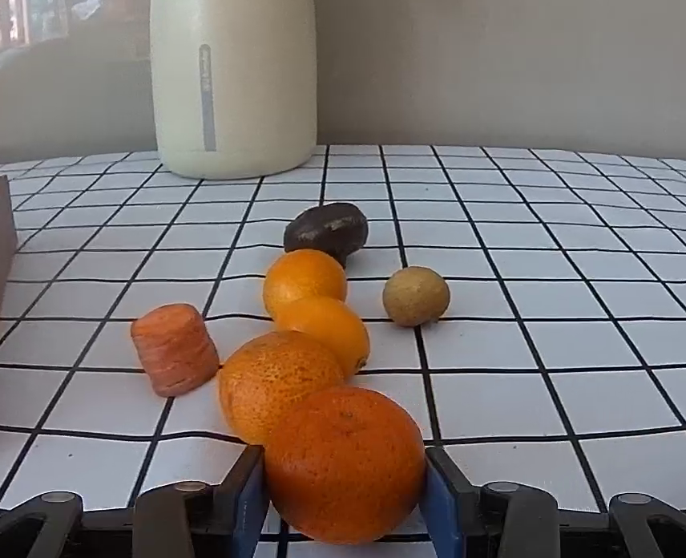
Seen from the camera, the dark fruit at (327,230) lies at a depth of 28.1 centimetres.
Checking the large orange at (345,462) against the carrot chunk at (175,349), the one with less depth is the large orange.
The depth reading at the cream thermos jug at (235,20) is 38.8 centimetres.
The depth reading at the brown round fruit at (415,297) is 23.9 centimetres.
